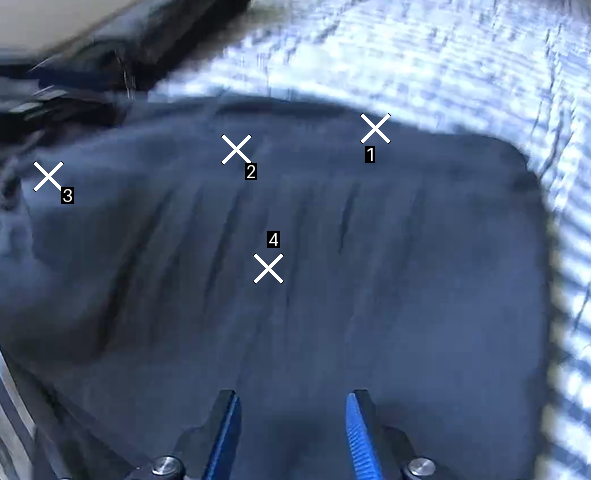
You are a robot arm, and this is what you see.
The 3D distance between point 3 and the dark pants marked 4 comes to 19.7 cm.
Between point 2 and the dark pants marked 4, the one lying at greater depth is point 2.
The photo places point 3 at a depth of 22.1 cm.
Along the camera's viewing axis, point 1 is 20.9 cm out.
